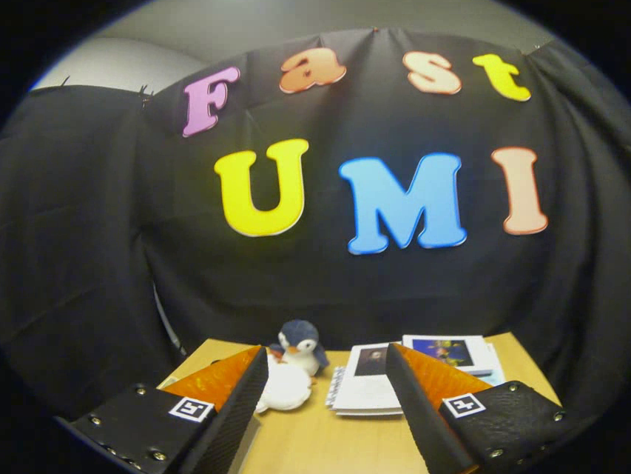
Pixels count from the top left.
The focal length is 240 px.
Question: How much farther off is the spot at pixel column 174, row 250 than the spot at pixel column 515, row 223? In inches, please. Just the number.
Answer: 13.4

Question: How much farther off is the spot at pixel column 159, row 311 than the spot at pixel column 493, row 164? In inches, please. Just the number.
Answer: 16.5

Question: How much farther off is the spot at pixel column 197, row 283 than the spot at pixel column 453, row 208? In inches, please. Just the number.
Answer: 10.7

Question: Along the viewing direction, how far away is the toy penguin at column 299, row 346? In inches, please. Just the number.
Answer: 20.8

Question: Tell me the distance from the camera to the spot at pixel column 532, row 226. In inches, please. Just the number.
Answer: 21.4

